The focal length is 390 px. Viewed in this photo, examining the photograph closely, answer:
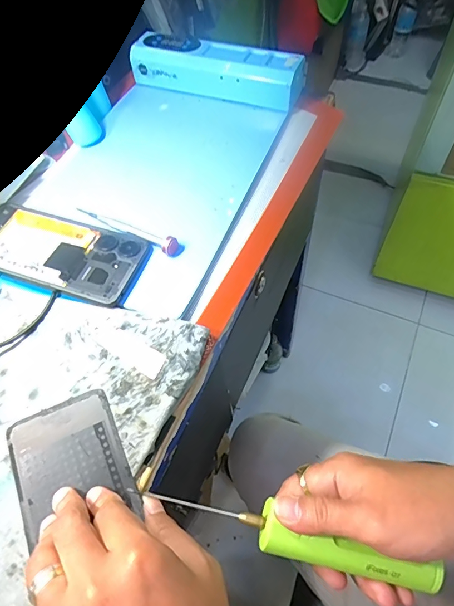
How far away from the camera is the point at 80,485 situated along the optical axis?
0.278 metres

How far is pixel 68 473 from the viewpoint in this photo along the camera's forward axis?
0.920 ft

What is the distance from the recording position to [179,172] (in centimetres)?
43.4

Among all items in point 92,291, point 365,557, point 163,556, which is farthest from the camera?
point 92,291

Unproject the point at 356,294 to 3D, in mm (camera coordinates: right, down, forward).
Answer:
(424, -28, 1291)

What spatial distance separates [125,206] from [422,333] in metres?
1.097

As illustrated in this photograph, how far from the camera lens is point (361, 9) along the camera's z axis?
1.739 meters

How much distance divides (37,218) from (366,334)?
3.385 feet

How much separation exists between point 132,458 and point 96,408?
4.7 cm

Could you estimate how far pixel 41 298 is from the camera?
1.168ft

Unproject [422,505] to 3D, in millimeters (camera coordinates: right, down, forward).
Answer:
(118, 122, 238)

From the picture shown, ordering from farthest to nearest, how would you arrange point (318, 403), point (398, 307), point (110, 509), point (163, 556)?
1. point (398, 307)
2. point (318, 403)
3. point (110, 509)
4. point (163, 556)

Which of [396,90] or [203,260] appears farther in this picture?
[396,90]

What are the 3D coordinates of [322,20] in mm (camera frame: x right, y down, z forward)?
(335, -993, 1383)

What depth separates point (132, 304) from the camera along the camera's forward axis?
13.50 inches

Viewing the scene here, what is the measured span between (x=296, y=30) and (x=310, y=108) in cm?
117.5

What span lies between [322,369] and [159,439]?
92.7cm

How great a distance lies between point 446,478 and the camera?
25.1 centimetres

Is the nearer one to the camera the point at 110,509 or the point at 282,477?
the point at 110,509

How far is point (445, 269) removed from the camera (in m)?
1.117

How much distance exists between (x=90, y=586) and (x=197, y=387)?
157 mm

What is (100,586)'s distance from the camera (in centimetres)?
19.3
